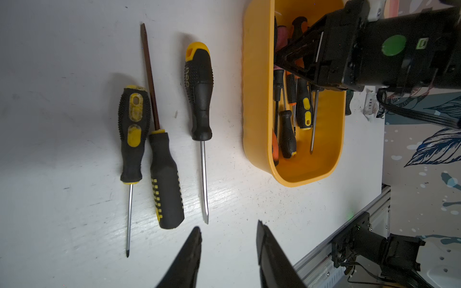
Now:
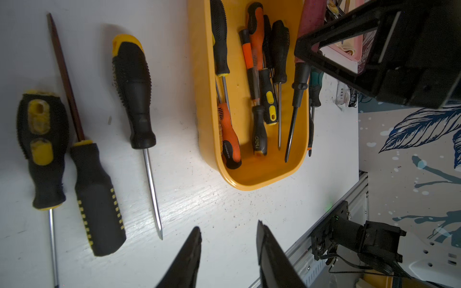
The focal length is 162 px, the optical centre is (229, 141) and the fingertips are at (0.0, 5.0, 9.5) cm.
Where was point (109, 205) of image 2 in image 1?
[176, 186]
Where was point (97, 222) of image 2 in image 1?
[166, 199]
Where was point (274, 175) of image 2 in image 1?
[308, 177]
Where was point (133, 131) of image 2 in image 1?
[196, 125]
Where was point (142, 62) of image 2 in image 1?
[209, 66]
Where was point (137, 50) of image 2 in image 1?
[207, 55]
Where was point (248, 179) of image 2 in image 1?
[287, 177]
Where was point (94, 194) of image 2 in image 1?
[167, 175]
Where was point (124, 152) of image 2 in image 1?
[184, 143]
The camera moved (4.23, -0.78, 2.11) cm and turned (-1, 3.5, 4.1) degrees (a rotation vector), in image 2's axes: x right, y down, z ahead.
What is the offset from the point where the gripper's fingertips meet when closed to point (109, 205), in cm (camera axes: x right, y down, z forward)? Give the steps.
In image 1: (176, 186)
Lens distortion: small
With the camera's turn undone = (176, 186) rotated by (1, -3.5, -4.1) degrees = (168, 188)
Shift in x = 168 − 109 = 59 px
Pixels from centre = 168 − 229 = -61 px
Depth = (focal length × move right − pixels from centre × move ahead) ÷ shift = (162 × 4.23 − (-61) × 2.11) ÷ 59 = (685.26 − (-128.71)) ÷ 59 = 813.97 ÷ 59 = 13.8 cm
Right of the camera ≈ -10.2 cm
Down from the camera ≈ 5.2 cm
From the fingertips = (right, down, depth) − fingertips = (-10.2, 5.2, 13.8) − (0.0, 5.0, 9.5) = (-10.2, 0.2, 4.3) cm
If I closed now, would that point be between the fingertips? no
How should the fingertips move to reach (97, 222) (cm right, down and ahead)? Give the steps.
In image 1: (166, 199)
Lens distortion: small
With the camera's turn undone = (166, 199) rotated by (1, -3.5, -4.1) degrees = (159, 202)
Shift in x = 159 − 97 = 62 px
Pixels from centre = 159 − 229 = -70 px
Depth = (focal length × move right − pixels from centre × move ahead) ÷ shift = (162 × 4.23 − (-70) × 2.11) ÷ 62 = (685.26 − (-147.7)) ÷ 62 = 832.96 ÷ 62 = 13.4 cm
Right of the camera ≈ -11.0 cm
Down from the camera ≈ 6.3 cm
From the fingertips = (right, down, depth) − fingertips = (-11.0, 6.3, 13.4) − (0.0, 5.0, 9.5) = (-11.0, 1.3, 3.9) cm
If I closed now, would that point be between the fingertips? no
